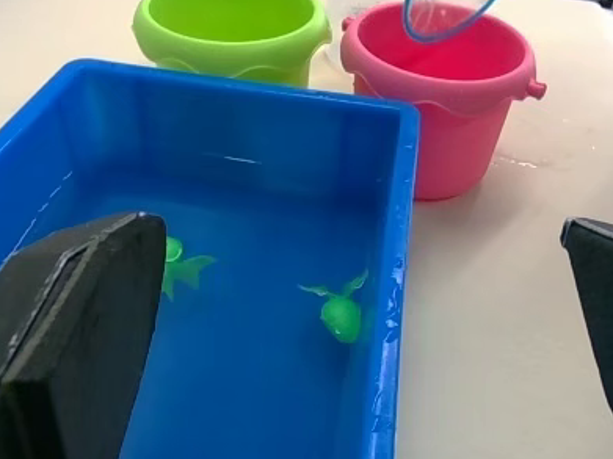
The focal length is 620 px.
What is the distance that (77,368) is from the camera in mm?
65

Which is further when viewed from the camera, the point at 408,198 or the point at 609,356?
the point at 408,198

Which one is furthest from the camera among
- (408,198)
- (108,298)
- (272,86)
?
(272,86)

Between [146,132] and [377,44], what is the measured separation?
15.0 cm

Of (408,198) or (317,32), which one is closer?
(408,198)

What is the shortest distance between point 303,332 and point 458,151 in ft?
0.46

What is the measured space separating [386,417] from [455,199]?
0.22 meters

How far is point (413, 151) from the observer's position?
0.28 m

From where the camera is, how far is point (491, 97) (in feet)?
1.04

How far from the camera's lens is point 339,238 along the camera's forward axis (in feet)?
1.08

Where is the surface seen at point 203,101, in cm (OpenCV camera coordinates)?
(-5.5, -6.8, 32.9)

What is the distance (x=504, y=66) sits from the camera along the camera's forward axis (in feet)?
1.23

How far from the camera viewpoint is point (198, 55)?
33.5 centimetres

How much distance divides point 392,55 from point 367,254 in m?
0.15

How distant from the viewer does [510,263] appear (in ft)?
1.11

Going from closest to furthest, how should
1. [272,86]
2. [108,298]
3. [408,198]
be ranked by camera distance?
[108,298], [408,198], [272,86]

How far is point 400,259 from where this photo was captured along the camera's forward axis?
0.755 ft

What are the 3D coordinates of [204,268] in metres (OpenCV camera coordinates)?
(-0.050, 0.019, 0.312)

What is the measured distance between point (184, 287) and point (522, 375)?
163 millimetres

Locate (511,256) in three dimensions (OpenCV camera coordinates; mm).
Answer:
(115, 15, 345)

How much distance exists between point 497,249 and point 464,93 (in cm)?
9.2

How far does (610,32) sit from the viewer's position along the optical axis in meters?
0.60
